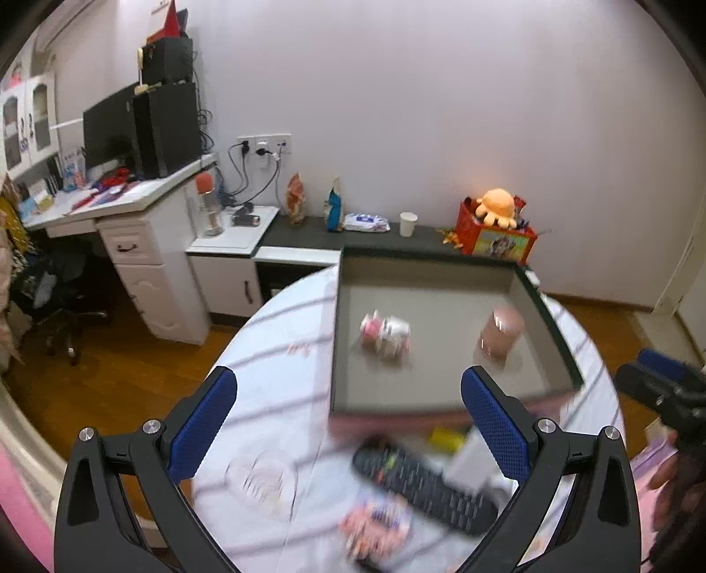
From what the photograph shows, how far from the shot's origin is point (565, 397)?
206mm

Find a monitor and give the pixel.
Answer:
(115, 128)

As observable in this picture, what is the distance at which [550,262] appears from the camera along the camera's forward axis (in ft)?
4.242

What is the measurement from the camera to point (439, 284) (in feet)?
1.319

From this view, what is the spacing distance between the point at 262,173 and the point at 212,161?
254 millimetres

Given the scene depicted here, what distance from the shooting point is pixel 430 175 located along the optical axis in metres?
1.085

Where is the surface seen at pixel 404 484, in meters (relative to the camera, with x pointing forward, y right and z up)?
(0.187, 0.050, -0.167)

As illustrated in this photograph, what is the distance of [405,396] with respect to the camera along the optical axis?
0.263 metres

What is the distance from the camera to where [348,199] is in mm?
1196

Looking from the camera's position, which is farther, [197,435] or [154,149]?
[154,149]

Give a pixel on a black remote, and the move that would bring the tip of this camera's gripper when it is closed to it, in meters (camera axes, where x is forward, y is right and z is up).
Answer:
(423, 485), offset (0.055, 0.067, -0.135)

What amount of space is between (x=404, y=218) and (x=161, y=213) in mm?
956

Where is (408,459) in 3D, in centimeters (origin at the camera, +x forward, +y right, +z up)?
(20.7, 5.6, -15.2)

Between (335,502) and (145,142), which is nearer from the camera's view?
(335,502)

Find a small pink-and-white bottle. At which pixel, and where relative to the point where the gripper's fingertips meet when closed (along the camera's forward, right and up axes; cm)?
[386,334], offset (14.7, 4.1, -1.1)

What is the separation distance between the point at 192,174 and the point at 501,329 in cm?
115.3

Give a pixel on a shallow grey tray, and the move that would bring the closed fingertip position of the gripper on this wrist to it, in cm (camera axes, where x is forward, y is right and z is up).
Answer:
(441, 396), offset (13.2, 10.2, -7.9)

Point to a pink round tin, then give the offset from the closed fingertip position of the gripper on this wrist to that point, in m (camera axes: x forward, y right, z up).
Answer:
(501,332), offset (0.142, 0.177, -0.014)

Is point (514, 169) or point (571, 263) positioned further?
point (571, 263)

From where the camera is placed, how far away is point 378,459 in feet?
0.677

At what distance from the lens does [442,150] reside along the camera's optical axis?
39.46 inches

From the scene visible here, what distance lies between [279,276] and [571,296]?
1898 millimetres
